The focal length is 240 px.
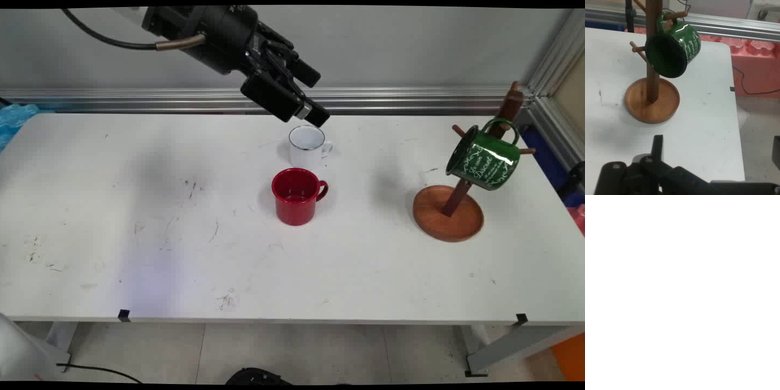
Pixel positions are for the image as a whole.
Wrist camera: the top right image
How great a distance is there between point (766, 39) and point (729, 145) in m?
0.614

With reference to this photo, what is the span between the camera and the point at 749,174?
3.960 feet

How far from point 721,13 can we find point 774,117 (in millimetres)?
652

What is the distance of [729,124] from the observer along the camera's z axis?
2.164 feet

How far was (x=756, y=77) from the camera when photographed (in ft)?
4.451

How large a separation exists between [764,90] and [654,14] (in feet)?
3.760

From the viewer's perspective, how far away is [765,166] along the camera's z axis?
48.68 inches

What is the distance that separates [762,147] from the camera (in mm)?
1298

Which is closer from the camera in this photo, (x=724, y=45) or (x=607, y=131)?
(x=607, y=131)

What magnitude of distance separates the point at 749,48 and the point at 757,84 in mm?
249

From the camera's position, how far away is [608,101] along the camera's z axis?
66.0cm

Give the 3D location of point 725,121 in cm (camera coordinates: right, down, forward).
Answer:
(11.4, 6.5, 66.4)

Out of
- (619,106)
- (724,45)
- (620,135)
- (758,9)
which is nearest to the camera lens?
(620,135)

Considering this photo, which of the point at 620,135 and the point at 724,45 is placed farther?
the point at 724,45

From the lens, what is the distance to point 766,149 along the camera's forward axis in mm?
1294

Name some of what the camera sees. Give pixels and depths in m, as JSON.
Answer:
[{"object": "stand", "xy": [668, 104], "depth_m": 0.659}]

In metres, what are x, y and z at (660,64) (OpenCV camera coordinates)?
(-0.045, -0.068, 0.505)

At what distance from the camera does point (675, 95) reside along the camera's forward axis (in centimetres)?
67.6
